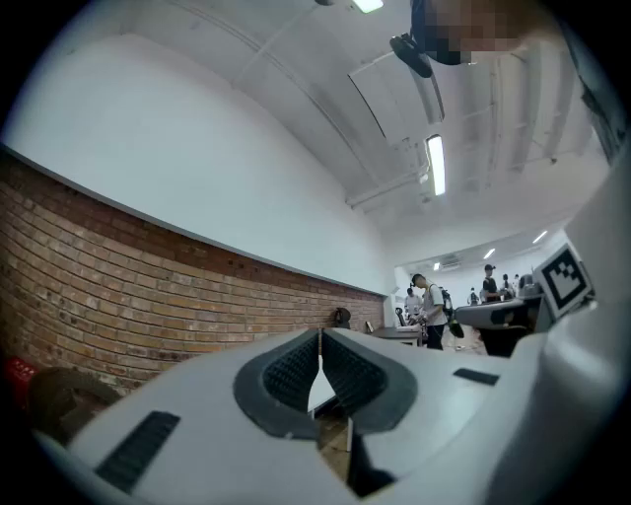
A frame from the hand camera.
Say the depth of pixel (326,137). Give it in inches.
About 64.9 inches.
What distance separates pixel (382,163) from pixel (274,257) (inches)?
About 90.8 inches.
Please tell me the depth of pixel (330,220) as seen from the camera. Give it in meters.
About 1.765 meters.
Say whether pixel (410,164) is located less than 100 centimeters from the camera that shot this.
No.
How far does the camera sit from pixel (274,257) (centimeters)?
About 99.6 centimeters.
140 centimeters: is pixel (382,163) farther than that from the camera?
Yes.
